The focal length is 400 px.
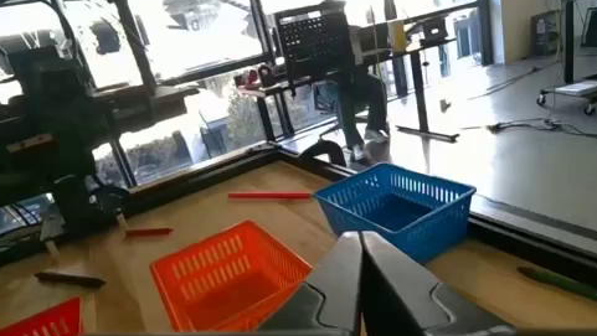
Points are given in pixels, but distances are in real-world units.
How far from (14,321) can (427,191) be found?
0.503 metres

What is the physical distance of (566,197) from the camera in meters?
1.939

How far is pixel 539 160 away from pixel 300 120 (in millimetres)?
2069

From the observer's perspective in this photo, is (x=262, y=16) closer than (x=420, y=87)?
No

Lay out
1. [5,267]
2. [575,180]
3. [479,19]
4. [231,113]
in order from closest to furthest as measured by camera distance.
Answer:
[5,267] < [575,180] < [231,113] < [479,19]

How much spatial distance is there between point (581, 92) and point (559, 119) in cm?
30.7

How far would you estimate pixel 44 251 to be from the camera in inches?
26.13

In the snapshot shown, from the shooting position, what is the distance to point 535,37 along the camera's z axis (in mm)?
5078

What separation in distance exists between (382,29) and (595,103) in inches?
73.18

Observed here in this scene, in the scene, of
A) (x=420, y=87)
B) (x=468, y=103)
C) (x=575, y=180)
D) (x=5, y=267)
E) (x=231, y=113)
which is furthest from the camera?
(x=468, y=103)

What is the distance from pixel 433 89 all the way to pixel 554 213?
10.040 ft

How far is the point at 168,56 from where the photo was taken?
11.290ft

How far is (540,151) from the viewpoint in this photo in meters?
2.504

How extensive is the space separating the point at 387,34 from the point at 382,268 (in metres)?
2.898

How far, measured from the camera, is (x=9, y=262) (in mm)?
651

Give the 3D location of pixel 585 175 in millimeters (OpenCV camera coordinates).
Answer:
(1586, 40, 2098)

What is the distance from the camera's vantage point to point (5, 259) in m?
0.648

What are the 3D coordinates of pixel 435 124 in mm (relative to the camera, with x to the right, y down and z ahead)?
(1224, -388, 3520)

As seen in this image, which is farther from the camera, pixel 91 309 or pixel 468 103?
pixel 468 103

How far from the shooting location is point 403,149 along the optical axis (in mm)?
3188

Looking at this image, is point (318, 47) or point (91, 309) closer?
point (91, 309)

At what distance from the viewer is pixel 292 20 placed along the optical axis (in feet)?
7.852

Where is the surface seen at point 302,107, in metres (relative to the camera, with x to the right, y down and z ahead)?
(0.044, -0.566, 3.784)
